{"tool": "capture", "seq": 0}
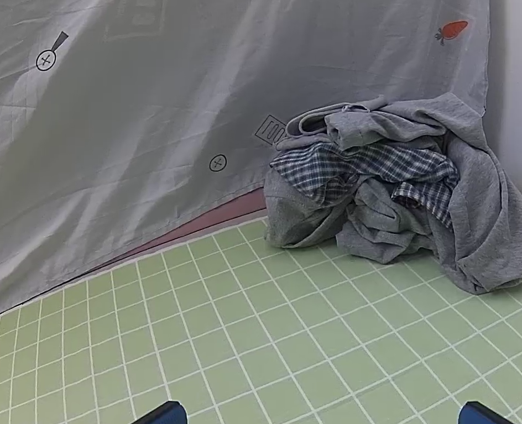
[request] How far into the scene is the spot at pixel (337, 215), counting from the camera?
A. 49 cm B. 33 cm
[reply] A
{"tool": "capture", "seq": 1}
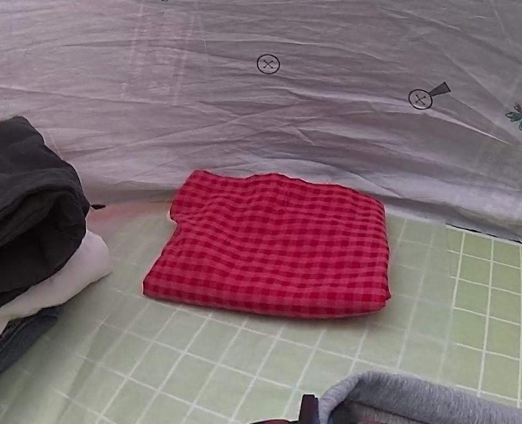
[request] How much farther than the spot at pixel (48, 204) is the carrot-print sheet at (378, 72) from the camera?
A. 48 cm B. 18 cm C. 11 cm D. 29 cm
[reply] C
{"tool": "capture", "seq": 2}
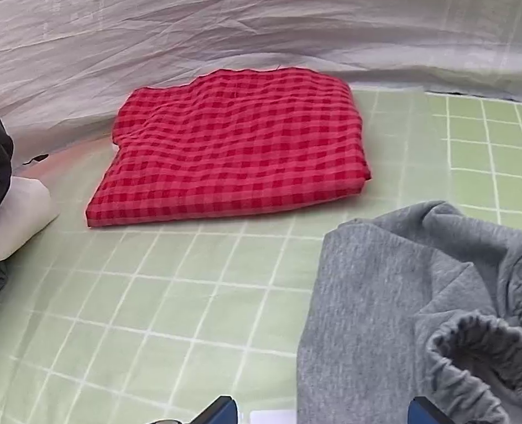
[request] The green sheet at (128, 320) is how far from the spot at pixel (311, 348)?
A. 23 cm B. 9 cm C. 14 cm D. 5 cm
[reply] C
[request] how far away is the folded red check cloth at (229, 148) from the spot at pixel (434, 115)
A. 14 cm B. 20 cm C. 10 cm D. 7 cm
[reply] B
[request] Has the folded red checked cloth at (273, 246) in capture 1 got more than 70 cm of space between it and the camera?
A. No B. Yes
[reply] A
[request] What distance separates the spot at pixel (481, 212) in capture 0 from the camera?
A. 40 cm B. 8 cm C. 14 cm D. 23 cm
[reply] A
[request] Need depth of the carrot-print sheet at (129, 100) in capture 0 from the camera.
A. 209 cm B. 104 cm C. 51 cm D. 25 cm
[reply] C
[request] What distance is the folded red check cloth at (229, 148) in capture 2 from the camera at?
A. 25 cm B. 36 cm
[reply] B
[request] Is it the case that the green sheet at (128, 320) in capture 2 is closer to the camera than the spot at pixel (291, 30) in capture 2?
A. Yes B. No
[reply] A
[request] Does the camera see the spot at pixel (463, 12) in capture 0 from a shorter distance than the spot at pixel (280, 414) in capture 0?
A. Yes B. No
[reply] B
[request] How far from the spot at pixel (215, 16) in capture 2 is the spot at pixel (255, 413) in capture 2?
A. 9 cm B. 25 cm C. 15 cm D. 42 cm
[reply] D
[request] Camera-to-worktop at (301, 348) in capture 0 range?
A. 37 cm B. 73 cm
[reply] A
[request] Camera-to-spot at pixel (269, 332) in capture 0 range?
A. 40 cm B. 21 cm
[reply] A
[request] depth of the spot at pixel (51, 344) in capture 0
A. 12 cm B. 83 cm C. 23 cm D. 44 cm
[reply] D
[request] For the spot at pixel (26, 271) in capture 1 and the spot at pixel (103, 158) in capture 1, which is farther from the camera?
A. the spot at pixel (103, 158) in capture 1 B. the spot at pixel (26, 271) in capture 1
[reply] A
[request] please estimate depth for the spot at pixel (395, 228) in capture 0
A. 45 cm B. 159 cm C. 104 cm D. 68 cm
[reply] A
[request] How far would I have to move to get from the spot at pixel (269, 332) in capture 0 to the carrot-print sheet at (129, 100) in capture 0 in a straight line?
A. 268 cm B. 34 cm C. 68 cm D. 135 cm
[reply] B
